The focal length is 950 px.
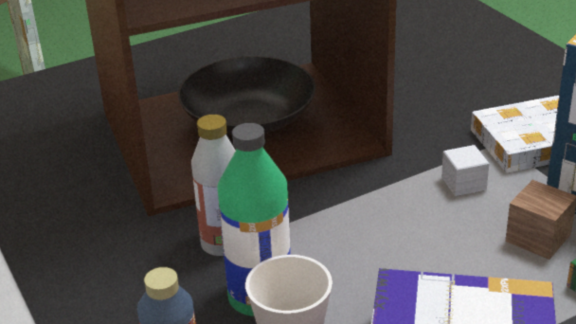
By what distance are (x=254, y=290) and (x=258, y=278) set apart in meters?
0.013

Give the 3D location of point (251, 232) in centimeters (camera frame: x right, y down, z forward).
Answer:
(-3.5, 6.9, 92.6)

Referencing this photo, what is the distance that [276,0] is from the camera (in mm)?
1044

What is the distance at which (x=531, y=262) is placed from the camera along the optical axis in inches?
40.99

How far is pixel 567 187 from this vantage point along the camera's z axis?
43.16 inches

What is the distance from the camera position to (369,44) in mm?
1183

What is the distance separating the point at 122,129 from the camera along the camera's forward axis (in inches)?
46.33

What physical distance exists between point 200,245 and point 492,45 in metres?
0.618

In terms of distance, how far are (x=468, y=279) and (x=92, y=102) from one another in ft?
2.161

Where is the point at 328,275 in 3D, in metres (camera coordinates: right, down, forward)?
(0.039, 0.110, 0.923)

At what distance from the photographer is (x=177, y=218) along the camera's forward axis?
3.714 feet

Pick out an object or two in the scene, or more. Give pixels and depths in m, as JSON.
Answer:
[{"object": "bowl", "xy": [248, 92], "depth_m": 1.337}]

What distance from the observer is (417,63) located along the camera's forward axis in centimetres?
141.9

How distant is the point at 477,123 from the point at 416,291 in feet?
1.260

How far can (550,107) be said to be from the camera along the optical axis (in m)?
1.247
